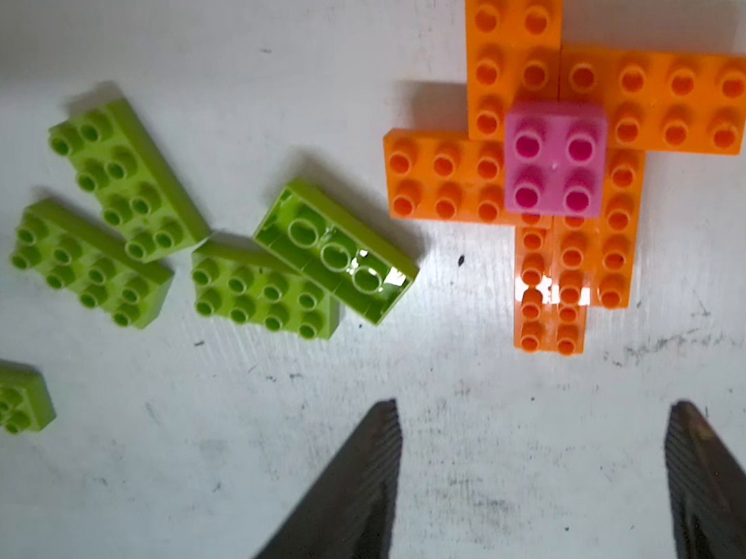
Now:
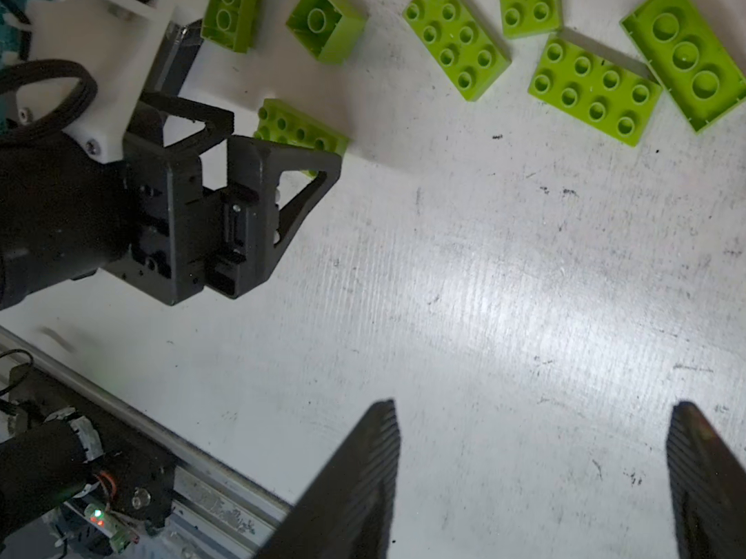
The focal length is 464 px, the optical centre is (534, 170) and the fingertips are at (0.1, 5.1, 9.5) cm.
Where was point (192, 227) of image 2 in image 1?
out of view
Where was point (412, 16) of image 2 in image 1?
[24, 264]
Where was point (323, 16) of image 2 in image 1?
out of view
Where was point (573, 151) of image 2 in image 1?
[280, 342]
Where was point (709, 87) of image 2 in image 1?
[372, 280]
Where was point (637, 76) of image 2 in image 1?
[300, 278]
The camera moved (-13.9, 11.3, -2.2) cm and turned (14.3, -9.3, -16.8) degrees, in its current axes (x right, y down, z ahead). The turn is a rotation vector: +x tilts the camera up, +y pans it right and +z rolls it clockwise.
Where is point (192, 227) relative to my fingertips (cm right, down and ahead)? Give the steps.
Match in image 1: out of view, so can't triangulate
Estimated depth ≈ 21.6 cm
Right of the camera ≈ -16.0 cm
Down from the camera ≈ 2.5 cm
Offset = (right, down, depth) − fingertips = (-16.0, 2.5, 21.6) − (0.1, 5.1, 9.5) = (-16.1, -2.6, 12.1) cm
Between the fingers? no
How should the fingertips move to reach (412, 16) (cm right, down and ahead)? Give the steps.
Match in image 1: (24, 264)
Lens distortion: small
With the camera's turn undone = (24, 264) rotated by (-14.3, 9.3, 16.8) degrees = (130, 237)
Parallax in x = 130 − 412 = -282 px
Pixels from centre = 130 − 534 = -404 px
Depth = (focal length × move right − pixels from centre × move ahead) / parallax = (464 × (-13.9) − (-404) × (-2.2)) / (-282) = (-6449.6 − 888.8) / (-282) = -7338.4 / (-282) = 26.0 cm
Right of the camera ≈ -6.8 cm
Down from the camera ≈ -8.1 cm
Offset = (right, down, depth) − fingertips = (-6.8, -8.1, 26.0) − (0.1, 5.1, 9.5) = (-6.9, -13.2, 16.5) cm
Between the fingers? no
